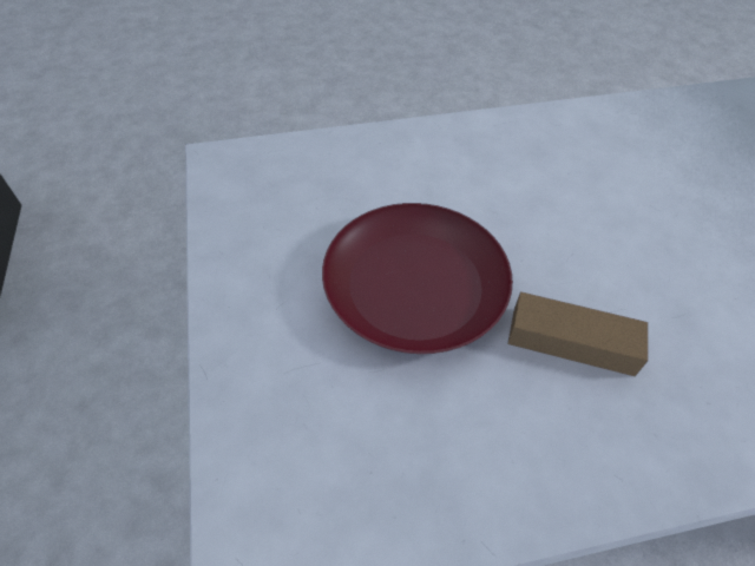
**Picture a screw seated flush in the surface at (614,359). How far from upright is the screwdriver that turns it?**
89 deg

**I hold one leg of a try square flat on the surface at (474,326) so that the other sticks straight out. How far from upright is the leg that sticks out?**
33 deg

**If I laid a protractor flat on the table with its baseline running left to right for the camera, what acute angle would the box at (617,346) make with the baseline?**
17 deg

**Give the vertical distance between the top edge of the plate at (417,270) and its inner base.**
2.6 centimetres

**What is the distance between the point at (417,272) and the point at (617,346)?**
24.3 centimetres

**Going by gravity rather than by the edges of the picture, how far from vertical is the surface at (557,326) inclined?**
90 deg

